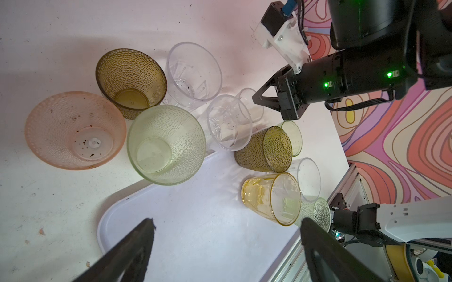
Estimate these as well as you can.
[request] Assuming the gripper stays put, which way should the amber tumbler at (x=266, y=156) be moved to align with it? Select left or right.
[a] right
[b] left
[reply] [b] left
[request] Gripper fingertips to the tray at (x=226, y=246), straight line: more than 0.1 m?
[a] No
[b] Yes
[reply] [b] Yes
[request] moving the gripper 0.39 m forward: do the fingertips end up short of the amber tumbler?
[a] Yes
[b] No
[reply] [b] No
